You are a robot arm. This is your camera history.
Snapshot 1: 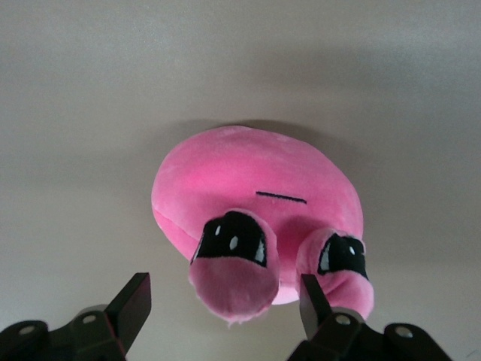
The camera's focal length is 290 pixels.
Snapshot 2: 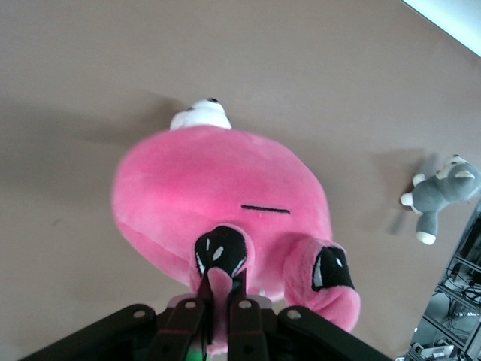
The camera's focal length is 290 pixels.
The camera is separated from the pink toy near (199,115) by 454 mm.
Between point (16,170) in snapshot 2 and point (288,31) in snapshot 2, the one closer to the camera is point (16,170) in snapshot 2.
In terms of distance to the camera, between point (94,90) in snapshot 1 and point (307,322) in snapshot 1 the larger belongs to point (94,90) in snapshot 1.
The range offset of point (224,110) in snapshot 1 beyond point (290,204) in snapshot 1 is 112 mm.
